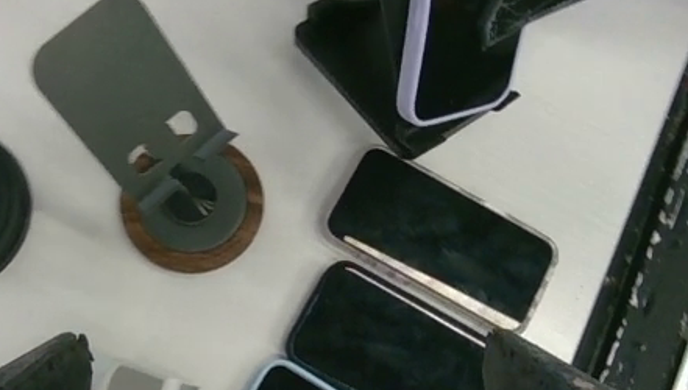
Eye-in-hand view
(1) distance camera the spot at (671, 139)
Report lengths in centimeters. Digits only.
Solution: 51.4
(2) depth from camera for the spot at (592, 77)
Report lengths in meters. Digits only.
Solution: 0.518
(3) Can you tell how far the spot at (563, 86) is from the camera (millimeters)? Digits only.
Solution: 511
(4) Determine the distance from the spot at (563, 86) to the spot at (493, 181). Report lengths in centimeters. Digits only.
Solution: 9.4
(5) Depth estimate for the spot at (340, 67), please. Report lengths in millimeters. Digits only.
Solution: 410
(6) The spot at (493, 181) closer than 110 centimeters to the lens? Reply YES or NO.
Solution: YES.
